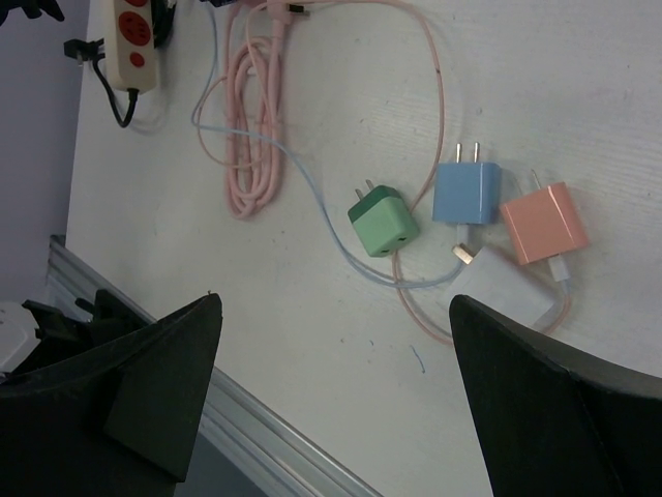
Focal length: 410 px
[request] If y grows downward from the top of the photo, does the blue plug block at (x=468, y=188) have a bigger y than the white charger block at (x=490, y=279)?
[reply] No.
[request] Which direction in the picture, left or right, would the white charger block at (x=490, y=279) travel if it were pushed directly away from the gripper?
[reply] Right.
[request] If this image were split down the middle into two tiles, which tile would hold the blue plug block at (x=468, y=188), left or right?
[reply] Right.
